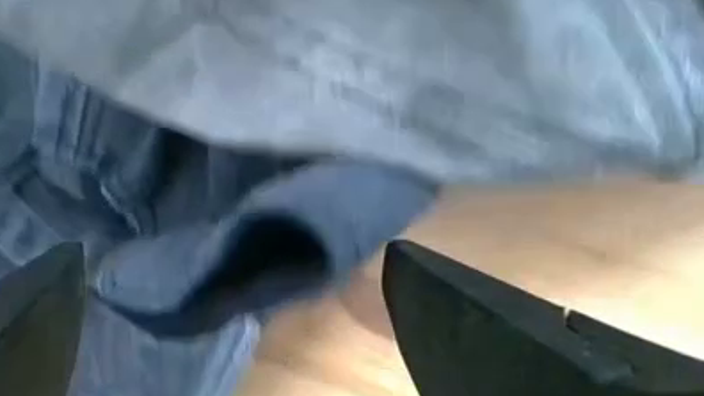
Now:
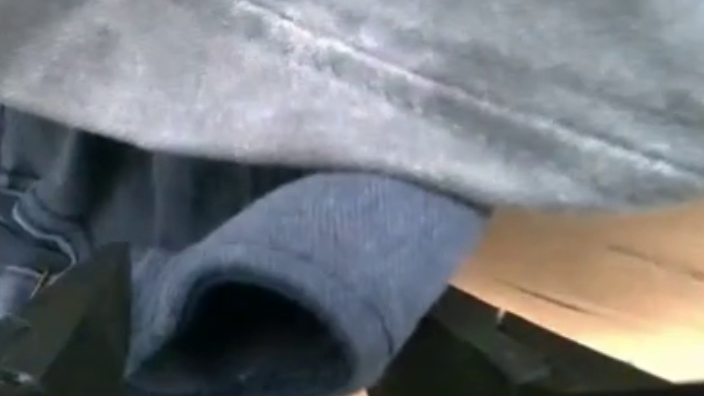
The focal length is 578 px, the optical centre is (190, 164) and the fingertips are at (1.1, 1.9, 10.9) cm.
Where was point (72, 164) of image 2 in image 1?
[150, 154]
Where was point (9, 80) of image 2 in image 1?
[125, 90]
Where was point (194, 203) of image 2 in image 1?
[238, 187]
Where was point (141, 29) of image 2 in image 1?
[215, 59]
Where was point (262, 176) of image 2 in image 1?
[289, 168]
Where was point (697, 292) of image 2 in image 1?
[602, 269]
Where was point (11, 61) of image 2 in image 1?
[128, 76]
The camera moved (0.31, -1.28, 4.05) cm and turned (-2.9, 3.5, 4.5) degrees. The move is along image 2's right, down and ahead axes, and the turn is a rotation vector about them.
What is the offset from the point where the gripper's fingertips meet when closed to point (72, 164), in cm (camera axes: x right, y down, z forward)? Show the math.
In image 1: (150, 154)
Lens distortion: small
With the camera's turn undone = (150, 154) rotated by (2.9, -3.5, -4.5) degrees = (112, 129)
Parallax in x = 112 - 72 = 40 px
Pixels from centre = 112 - 190 = -78 px
Depth = (focal length * move right - pixels from centre * move ahead) / parallax = (578 * 0.31 - (-78) * 4.05) / 40 = (179.18 - (-315.9)) / 40 = 495.08 / 40 = 12.4 cm
Right of the camera = (x - centre x) * depth / focal length = (72 - 190) * 12.4 / 578 = -2.5 cm
Down from the camera = (y - centre y) * depth / focal length = (164 - 164) * 12.4 / 578 = 0.0 cm
Offset = (right, down, depth) - fingertips = (-2.5, 0.0, 12.4) - (1.1, 1.9, 10.9) = (-3.6, -1.9, 1.5) cm
Between the fingers? no
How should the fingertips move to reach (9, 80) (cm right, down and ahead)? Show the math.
In image 1: (125, 90)
Lens distortion: small
With the camera's turn undone = (125, 90) rotated by (2.9, -3.5, -4.5) degrees = (81, 66)
Parallax in x = 81 - 9 = 72 px
Pixels from centre = 81 - 190 = -109 px
Depth = (focal length * move right - pixels from centre * move ahead) / parallax = (578 * 0.31 - (-109) * 4.05) / 72 = (179.18 - (-441.45)) / 72 = 620.63 / 72 = 8.6 cm
Right of the camera = (x - centre x) * depth / focal length = (9 - 190) * 8.6 / 578 = -2.7 cm
Down from the camera = (y - centre y) * depth / focal length = (80 - 164) * 8.6 / 578 = -1.2 cm
Offset = (right, down, depth) - fingertips = (-2.7, -1.2, 8.6) - (1.1, 1.9, 10.9) = (-3.8, -3.1, -2.3) cm
Between the fingers? no
